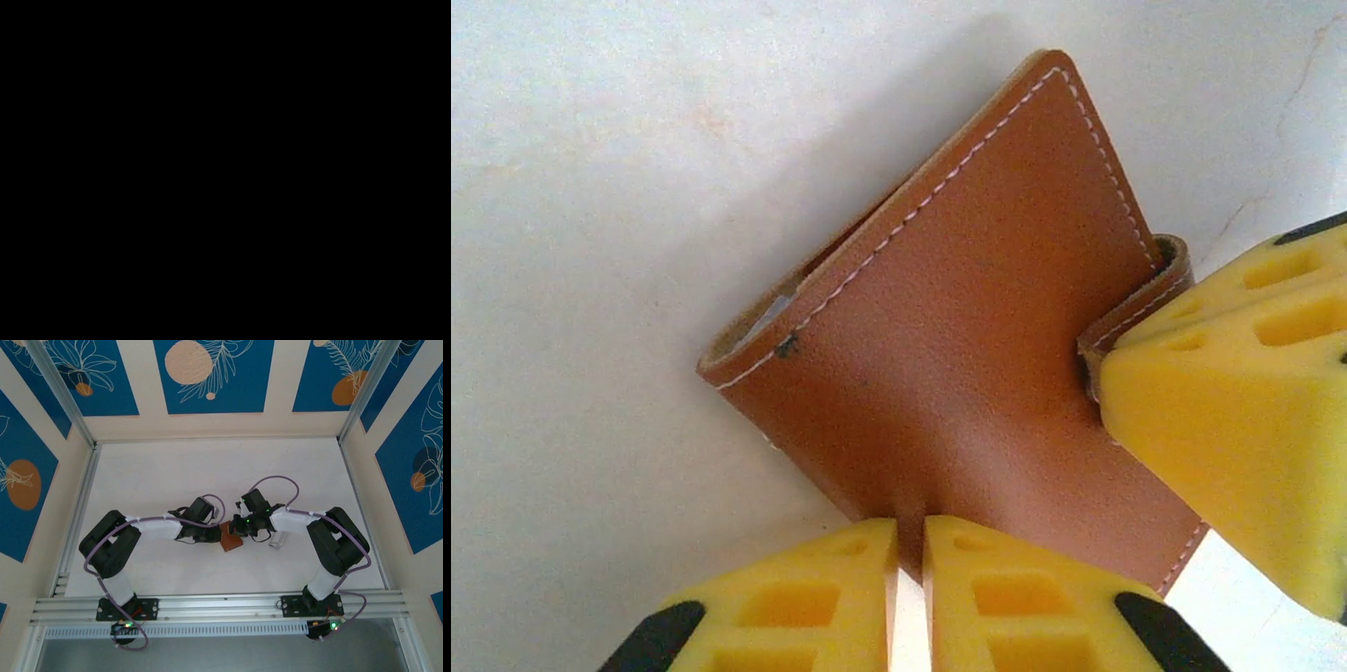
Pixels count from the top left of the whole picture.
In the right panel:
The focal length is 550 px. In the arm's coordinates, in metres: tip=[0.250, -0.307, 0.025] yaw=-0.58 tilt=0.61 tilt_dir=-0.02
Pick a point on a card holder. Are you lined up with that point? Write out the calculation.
Card holder: pixel (969, 352)
Where the gripper would land if lowered straight down: (889, 523)
Offset right in the picture ≈ 0.007 m
Offset up in the picture ≈ 0.033 m
Picture right, in the arm's axes = (cos(yaw), sin(yaw)) = (cos(-0.58), sin(-0.58)) = (0.836, -0.548)
Picture up, in the arm's axes = (-sin(yaw), cos(yaw)) = (0.548, 0.836)
Move = offset right × picture right + offset up × picture up = 0.007 × (0.836, -0.548) + 0.033 × (0.548, 0.836) = (0.024, 0.024) m
New position = tip + move = (0.250, -0.307) + (0.024, 0.024) = (0.274, -0.283) m
Length of the move = √(0.024² + 0.024²) = 0.034 m
Lined up (within 0.02 m)? 0.034 ≥ 0.02, so no
